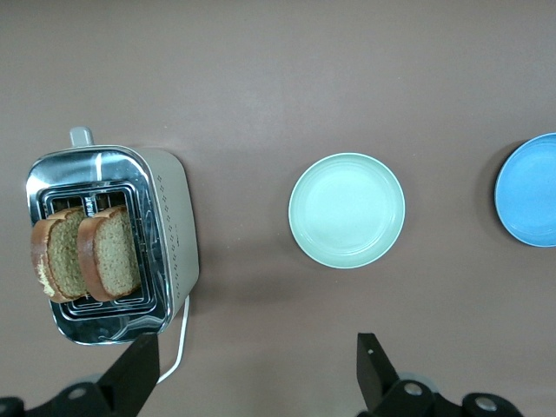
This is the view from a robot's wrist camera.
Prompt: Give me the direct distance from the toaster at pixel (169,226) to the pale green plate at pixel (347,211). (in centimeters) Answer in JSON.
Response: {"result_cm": 30.0}

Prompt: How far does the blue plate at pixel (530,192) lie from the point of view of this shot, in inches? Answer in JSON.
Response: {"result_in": 23.3}

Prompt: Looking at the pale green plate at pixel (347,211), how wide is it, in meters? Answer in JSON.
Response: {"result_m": 0.200}

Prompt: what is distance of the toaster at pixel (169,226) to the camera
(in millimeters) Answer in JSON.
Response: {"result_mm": 442}

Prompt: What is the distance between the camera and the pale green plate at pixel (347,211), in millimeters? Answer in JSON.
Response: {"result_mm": 589}

